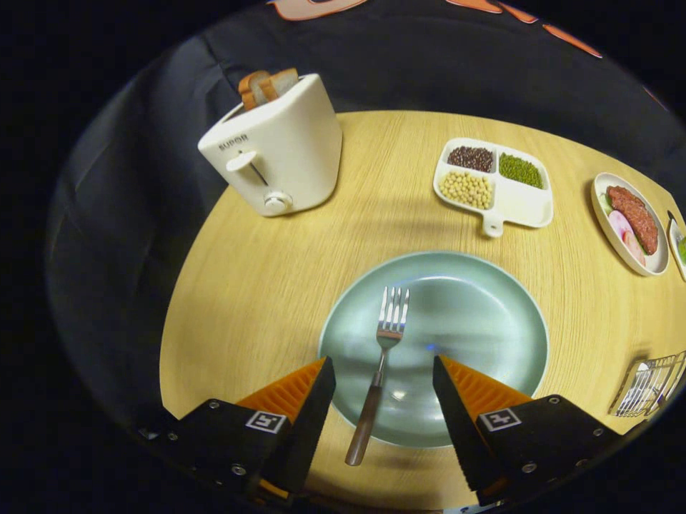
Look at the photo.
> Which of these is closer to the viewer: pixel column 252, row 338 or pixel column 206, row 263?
That would be pixel column 252, row 338.
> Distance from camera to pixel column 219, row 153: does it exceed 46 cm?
no
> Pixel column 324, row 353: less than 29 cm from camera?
yes
